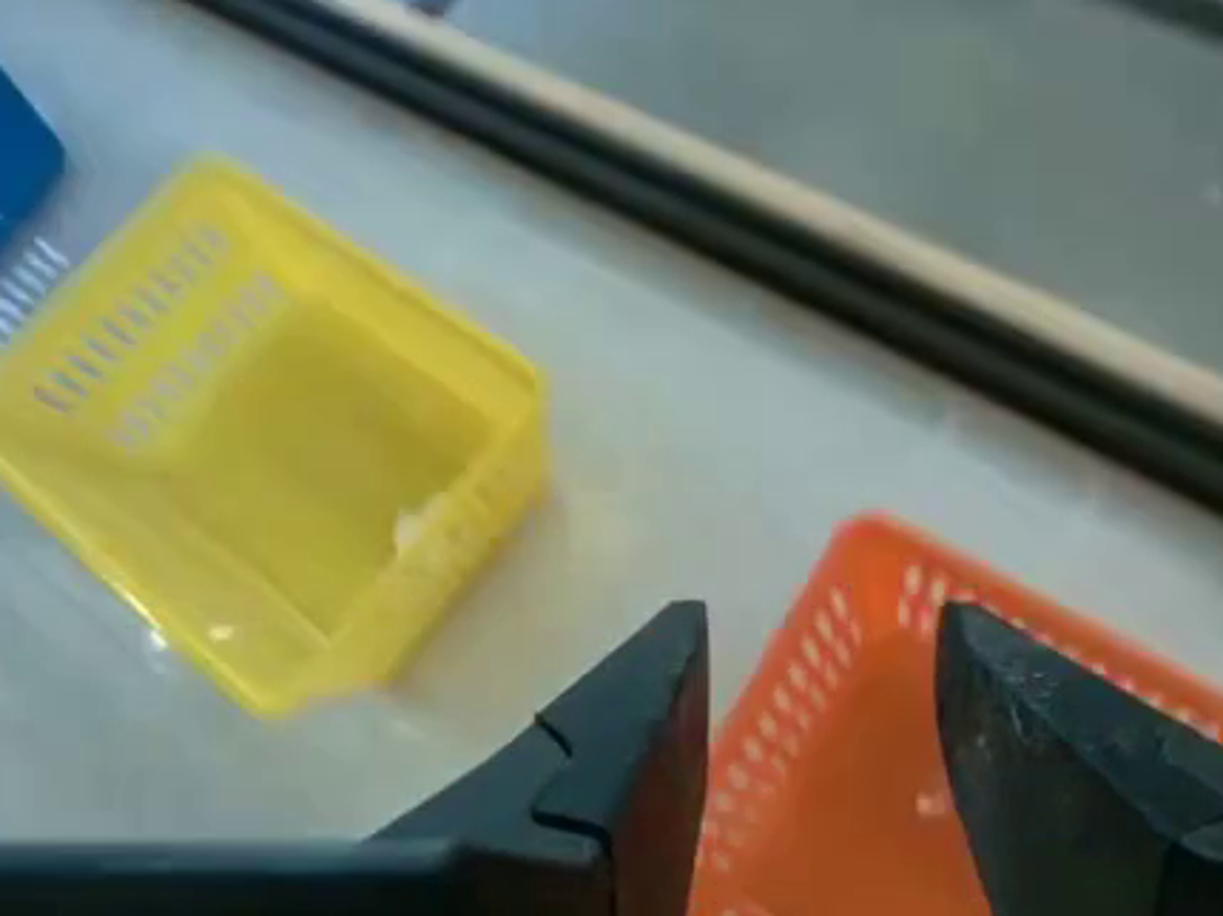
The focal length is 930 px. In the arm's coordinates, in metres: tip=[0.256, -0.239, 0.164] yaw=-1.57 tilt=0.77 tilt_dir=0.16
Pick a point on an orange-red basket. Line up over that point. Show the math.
Orange-red basket: at (834, 874)
Going straight down, the gripper lands at: (880, 792)
Offset right in the image ≈ -0.013 m
Offset up in the image ≈ -0.021 m
Image right, in the arm's axes = (cos(yaw), sin(yaw)) = (cos(-1.57), sin(-1.57)) = (0.001, -1.000)
Image up, in the arm's axes = (-sin(yaw), cos(yaw)) = (1.000, 0.001)
Move = offset right × image right + offset up × image up = -0.013 × (0.001, -1.000) + (-0.021) × (1.000, 0.001) = (-0.021, 0.013) m
Goal = tip + move = (0.256, -0.239) + (-0.021, 0.013) = (0.235, -0.226) m
Length of the move = √((-0.021)² + 0.013²) = 0.025 m
Already lined up (within 0.02 m)? 0.025 ≥ 0.02, so no
